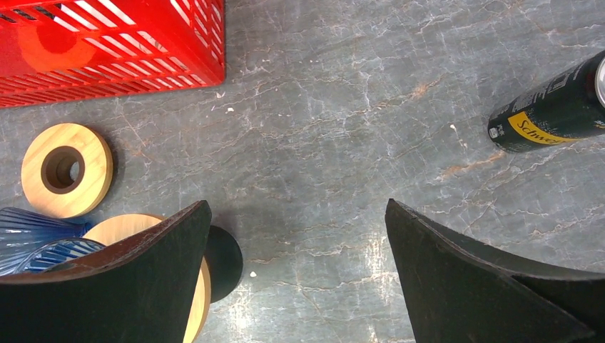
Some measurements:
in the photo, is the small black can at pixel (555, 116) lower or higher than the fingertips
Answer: Higher
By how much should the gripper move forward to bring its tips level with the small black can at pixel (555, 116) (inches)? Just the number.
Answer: 4.0
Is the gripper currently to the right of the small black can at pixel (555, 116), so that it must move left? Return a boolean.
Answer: False
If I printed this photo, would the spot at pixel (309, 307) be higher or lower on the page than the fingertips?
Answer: Lower
